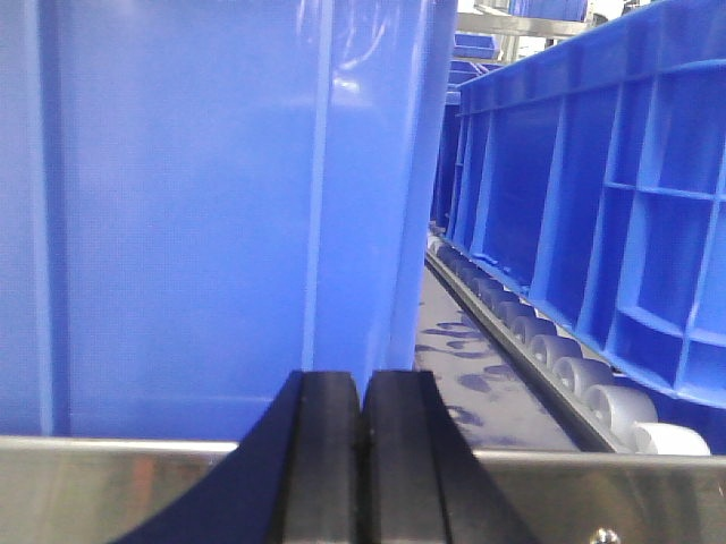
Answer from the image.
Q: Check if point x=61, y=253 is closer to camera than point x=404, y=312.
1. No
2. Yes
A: 2. Yes
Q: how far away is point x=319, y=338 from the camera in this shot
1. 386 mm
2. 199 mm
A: 2. 199 mm
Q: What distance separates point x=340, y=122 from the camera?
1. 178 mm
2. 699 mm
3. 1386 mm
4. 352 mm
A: 1. 178 mm
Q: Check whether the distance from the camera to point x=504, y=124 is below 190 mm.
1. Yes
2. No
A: 2. No
